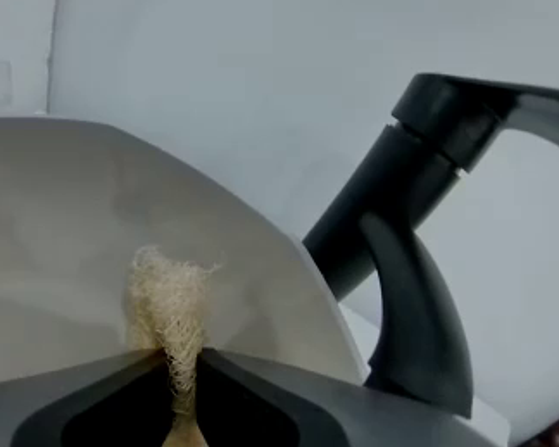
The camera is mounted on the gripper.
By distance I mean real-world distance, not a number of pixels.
point (218, 206) distance from point (244, 132)	11.4 centimetres
Distance (point (23, 149), point (318, 121))	20.5 centimetres
point (288, 244) → point (52, 195) length	13.9 centimetres
point (288, 244) distance from lens	12.1 centimetres
viewer distance to point (244, 132)	21.8 centimetres
distance from camera to point (416, 201)	11.2 centimetres
depth to point (52, 195)	11.5 centimetres
point (318, 121) observed depth	20.4 centimetres
